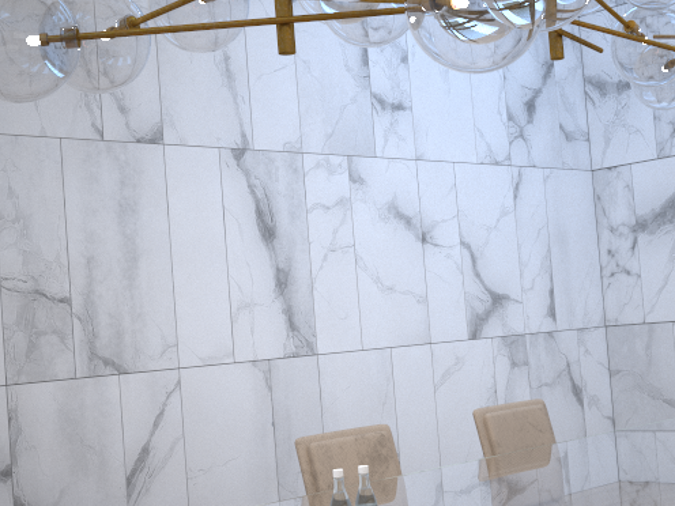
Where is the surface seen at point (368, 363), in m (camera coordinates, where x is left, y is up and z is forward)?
(-0.20, -0.71, 7.71)

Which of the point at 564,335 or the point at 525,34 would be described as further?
the point at 564,335

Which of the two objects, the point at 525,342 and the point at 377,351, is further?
the point at 525,342

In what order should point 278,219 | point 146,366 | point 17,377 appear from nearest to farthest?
point 17,377
point 146,366
point 278,219

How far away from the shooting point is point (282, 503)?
3971 mm

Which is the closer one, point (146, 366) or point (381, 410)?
point (146, 366)

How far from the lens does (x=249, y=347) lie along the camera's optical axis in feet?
23.3

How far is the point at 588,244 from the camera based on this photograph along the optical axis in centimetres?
939

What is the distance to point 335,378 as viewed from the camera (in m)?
7.52

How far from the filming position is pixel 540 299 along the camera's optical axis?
8927 millimetres

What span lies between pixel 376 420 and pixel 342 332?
0.62 m

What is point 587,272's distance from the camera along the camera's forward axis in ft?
30.7

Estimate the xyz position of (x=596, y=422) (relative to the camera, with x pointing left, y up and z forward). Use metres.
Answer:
(-2.01, -1.32, 9.24)

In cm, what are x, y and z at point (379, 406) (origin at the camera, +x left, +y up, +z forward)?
(-27, -98, 774)

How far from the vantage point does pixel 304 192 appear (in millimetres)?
7504

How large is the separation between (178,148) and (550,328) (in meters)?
3.42

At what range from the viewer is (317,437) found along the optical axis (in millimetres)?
4637

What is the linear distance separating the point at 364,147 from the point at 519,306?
1.80 metres

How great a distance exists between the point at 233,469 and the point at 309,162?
6.37 ft

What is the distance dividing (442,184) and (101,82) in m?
5.31

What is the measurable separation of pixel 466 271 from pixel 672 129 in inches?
79.6

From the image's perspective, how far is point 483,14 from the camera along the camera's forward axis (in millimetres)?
2283

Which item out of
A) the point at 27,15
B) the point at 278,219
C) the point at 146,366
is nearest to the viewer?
the point at 27,15
